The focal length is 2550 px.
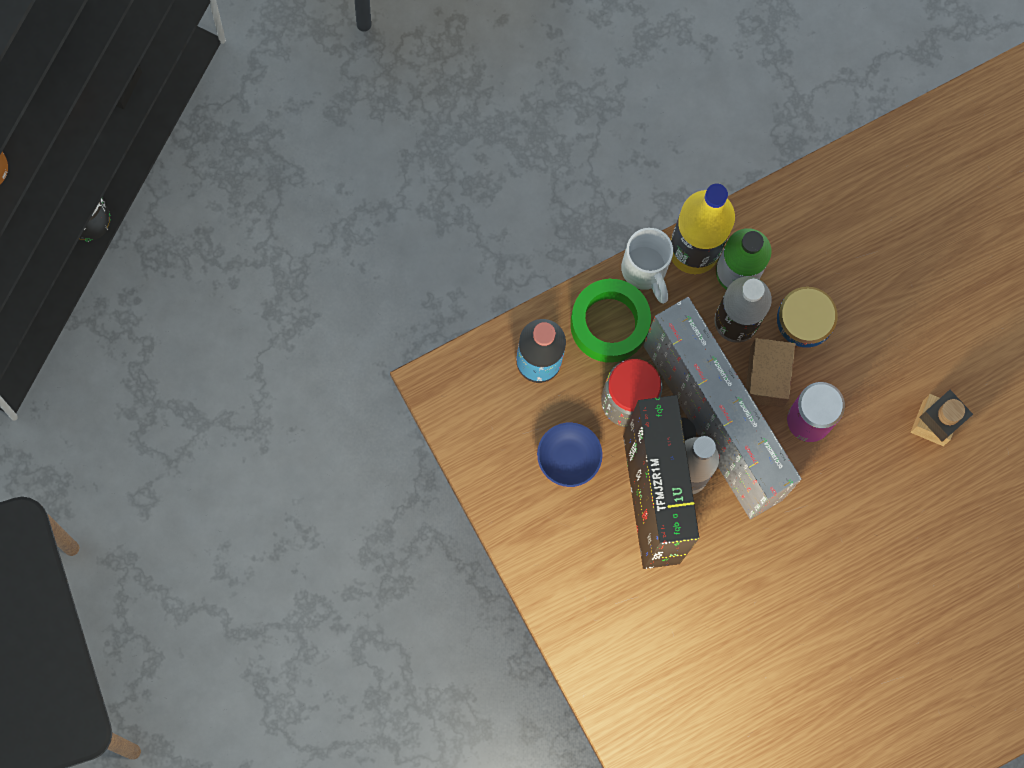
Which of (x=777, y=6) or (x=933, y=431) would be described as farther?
(x=777, y=6)

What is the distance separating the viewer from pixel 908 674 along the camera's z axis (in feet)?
11.902

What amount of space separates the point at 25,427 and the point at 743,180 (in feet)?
4.564

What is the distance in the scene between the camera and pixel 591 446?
12.028 feet

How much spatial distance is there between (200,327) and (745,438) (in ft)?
4.821

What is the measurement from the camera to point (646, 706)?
3607 millimetres

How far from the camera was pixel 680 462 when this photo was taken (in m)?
3.396

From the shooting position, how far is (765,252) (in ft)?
11.802

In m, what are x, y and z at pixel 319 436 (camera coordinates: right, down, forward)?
(-0.348, 0.095, 4.611)

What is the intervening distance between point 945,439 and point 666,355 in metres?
0.426

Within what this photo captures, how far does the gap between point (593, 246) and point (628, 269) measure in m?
1.033

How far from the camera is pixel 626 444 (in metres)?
3.647

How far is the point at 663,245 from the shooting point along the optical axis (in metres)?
3.679

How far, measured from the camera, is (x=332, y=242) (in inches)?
184.33

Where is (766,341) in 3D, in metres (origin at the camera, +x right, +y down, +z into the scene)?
(0.365, -0.061, 3.652)

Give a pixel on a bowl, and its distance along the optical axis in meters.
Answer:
(569,454), 3.671 meters

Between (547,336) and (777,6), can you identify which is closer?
(547,336)

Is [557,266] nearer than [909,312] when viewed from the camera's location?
No
